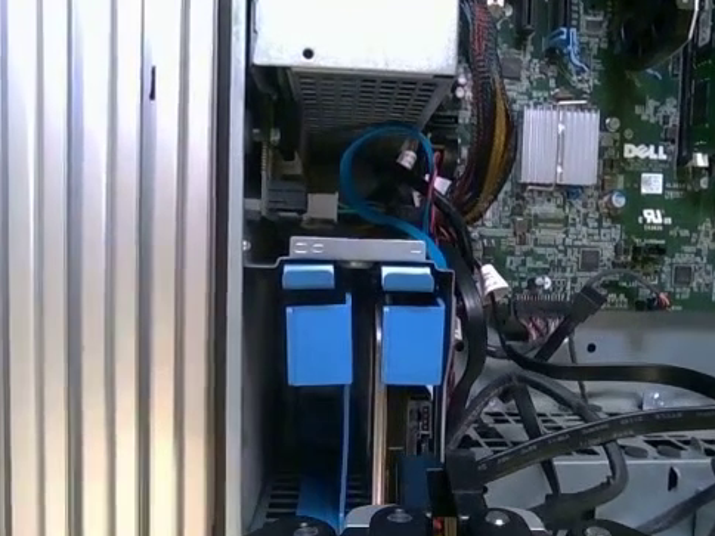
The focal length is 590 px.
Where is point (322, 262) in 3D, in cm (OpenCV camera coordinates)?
(-1.1, -0.2, 18.9)

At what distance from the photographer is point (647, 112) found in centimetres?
32.8

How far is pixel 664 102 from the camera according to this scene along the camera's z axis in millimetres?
328

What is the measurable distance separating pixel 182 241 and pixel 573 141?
0.226 metres

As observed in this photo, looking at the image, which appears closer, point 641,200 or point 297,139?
point 297,139

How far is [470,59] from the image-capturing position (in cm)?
25.3

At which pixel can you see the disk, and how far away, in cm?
(408, 335), 18.9 cm

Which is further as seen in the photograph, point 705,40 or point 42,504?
point 42,504

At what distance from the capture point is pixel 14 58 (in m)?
0.335

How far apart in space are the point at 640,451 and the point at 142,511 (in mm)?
276

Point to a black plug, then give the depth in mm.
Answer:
(424, 486), 150 mm

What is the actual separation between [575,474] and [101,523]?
26.8 cm

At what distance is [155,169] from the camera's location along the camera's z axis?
339 millimetres

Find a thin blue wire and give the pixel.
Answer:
(347, 174)

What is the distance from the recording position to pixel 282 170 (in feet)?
0.740

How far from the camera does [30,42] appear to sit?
0.335m

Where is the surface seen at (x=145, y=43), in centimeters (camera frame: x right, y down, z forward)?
(-11.9, -12.6, 33.9)

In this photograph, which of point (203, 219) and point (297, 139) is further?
point (203, 219)

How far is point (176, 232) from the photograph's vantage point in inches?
13.38

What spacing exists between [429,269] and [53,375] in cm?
25.1
